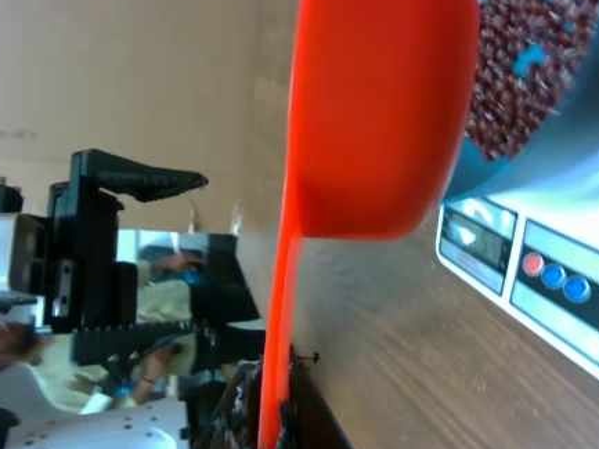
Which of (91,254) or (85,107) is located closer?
(91,254)

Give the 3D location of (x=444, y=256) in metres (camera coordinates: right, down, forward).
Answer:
(0.106, 0.023, 0.331)

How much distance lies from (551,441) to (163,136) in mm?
868

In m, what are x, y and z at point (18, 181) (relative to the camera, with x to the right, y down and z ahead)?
(-0.563, -0.086, 0.876)

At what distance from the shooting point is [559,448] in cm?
25.5

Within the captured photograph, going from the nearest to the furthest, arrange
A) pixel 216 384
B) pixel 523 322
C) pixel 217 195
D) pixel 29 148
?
pixel 523 322
pixel 216 384
pixel 29 148
pixel 217 195

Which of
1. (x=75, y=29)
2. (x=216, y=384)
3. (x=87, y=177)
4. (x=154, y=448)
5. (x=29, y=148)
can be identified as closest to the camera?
(x=87, y=177)

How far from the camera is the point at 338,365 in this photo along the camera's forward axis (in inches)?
21.06

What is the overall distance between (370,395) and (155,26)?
75.4cm

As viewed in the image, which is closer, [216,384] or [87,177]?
[87,177]

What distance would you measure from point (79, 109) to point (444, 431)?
0.838 metres

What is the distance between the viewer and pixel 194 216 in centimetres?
106.2

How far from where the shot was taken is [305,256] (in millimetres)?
651

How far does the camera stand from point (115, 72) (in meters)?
0.851

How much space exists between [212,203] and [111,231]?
2.442 feet

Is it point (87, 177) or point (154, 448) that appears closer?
point (87, 177)

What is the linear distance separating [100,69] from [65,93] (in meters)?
0.079

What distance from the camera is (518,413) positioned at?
284mm

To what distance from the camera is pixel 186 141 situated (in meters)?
0.968

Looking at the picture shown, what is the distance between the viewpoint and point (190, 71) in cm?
90.2

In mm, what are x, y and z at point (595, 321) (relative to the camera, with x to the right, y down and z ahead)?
(142, 47, 220)

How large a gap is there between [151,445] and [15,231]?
1.204 ft

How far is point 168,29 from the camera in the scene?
85.1cm
